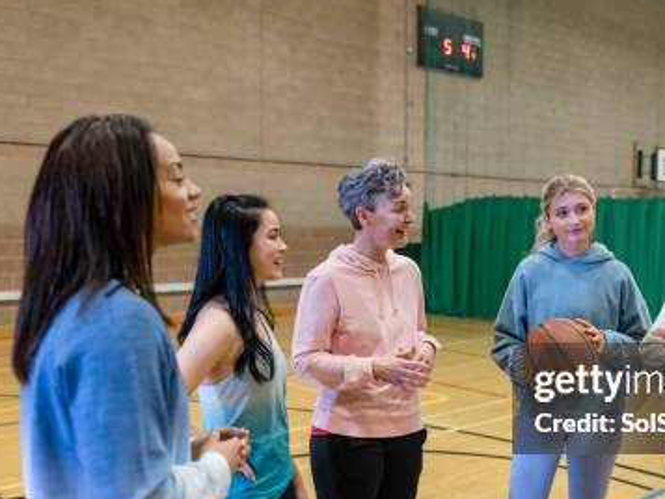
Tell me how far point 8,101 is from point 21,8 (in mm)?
1021

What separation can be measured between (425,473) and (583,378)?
2.20 m

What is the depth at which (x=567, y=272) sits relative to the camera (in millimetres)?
2353

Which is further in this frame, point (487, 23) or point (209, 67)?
point (487, 23)

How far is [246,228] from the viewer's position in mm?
1838

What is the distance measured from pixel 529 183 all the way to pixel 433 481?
30.7 ft

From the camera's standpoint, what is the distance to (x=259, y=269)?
184 centimetres

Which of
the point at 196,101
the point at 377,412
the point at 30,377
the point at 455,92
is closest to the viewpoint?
the point at 30,377

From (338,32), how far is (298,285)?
3.68m

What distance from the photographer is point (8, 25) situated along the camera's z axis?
867 centimetres

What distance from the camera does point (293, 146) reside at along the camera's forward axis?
1078cm

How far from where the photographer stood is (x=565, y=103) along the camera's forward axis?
13.3m

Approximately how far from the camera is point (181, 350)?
1690 mm

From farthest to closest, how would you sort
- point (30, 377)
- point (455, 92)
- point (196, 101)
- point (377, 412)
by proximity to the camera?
point (455, 92)
point (196, 101)
point (377, 412)
point (30, 377)

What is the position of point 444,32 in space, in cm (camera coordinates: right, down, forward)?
(175, -337, 1185)

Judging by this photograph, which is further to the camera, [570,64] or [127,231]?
[570,64]

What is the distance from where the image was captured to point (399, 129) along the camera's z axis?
11.9 m

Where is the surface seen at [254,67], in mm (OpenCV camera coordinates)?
(-1021, -2414, 10397)

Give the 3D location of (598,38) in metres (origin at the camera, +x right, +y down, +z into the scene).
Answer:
(4.89, -3.89, 13.72)

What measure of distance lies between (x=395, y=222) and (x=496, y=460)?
9.27ft

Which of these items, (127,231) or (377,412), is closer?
(127,231)

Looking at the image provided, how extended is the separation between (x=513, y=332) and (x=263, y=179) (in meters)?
8.34

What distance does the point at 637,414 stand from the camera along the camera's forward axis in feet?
7.46
